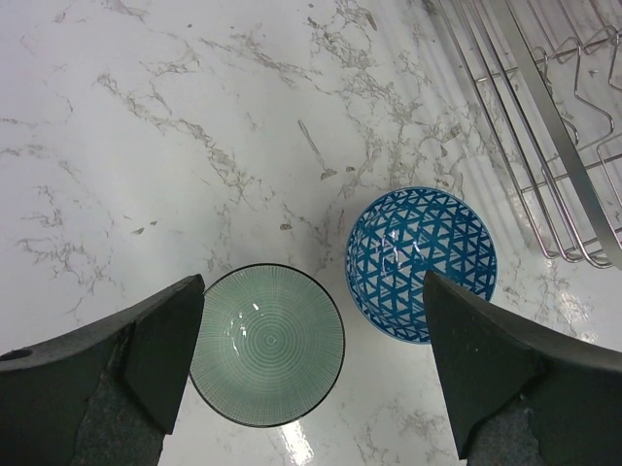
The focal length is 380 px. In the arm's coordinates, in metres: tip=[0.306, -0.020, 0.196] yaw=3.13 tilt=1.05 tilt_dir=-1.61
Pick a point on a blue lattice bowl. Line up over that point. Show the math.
Blue lattice bowl: at (418, 230)
Going straight down, the gripper lands at: (305, 290)
Offset right in the picture: about 0.098 m
Offset up in the picture: about 0.052 m
Picture right, in the arm's axes = (cos(yaw), sin(yaw)) = (cos(3.13), sin(3.13)) = (-1.000, 0.012)
Picture up, in the arm's axes = (-sin(yaw), cos(yaw)) = (-0.012, -1.000)
Move = offset right * picture right + offset up * picture up = 0.098 * (-1.000, 0.012) + 0.052 * (-0.012, -1.000) = (-0.099, -0.051) m
Target = tip + move = (0.306, -0.020) + (-0.099, -0.051) = (0.207, -0.071) m
Distance to move = sqrt((-0.099)^2 + (-0.051)^2) = 0.111 m
Lined up before the move (within 0.02 m)? 0.111 >= 0.02, so no
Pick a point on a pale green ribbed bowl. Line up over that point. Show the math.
Pale green ribbed bowl: at (268, 358)
Going straight down, the gripper lands at: (305, 290)
Offset right in the picture: about -0.029 m
Offset up in the picture: about -0.053 m
Picture right, in the arm's axes = (cos(yaw), sin(yaw)) = (cos(3.13), sin(3.13)) = (-1.000, 0.012)
Picture up, in the arm's axes = (-sin(yaw), cos(yaw)) = (-0.012, -1.000)
Move = offset right * picture right + offset up * picture up = -0.029 * (-1.000, 0.012) + (-0.053) * (-0.012, -1.000) = (0.030, 0.053) m
Target = tip + move = (0.306, -0.020) + (0.030, 0.053) = (0.336, 0.033) m
Distance to move = sqrt(0.030^2 + 0.053^2) = 0.061 m
Lined up before the move (within 0.02 m)? 0.061 >= 0.02, so no
